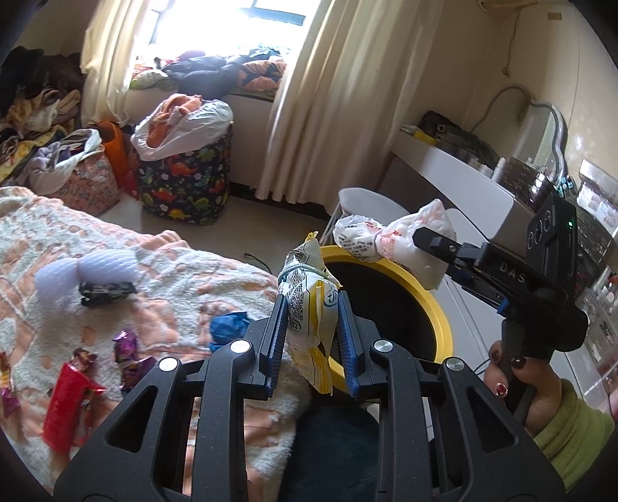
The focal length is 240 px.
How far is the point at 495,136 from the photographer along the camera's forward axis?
2.985ft

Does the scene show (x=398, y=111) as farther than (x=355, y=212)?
Yes

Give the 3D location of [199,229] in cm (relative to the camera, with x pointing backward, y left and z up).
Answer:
(-112.1, 55.4, 8.1)

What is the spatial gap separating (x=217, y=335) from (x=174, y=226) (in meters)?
1.059

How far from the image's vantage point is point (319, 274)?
0.405 ft

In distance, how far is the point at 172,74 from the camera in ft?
3.266

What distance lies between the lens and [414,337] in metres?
0.359

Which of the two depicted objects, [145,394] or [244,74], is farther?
[244,74]

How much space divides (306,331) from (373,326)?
1.34 inches

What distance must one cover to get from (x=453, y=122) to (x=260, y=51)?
4.220 ft

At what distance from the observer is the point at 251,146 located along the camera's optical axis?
124.3cm

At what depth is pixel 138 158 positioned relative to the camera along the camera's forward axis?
0.856 meters

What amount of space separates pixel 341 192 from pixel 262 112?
700 millimetres

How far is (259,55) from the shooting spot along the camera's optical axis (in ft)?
3.504

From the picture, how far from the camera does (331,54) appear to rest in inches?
34.17

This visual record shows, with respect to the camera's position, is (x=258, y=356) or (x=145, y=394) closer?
(x=145, y=394)

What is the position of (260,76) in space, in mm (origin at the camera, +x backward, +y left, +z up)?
(-1064, 268, 944)

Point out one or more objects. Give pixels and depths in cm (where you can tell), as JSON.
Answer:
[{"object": "crumpled plastic bag", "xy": [386, 241], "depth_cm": 22.0}, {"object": "small black packet", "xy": [106, 290], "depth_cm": 19.2}, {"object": "red wrapper", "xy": [66, 401]}, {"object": "yellow-rimmed bin", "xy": [432, 308], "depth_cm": 35.4}, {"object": "bed", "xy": [174, 278], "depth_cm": 26.9}]
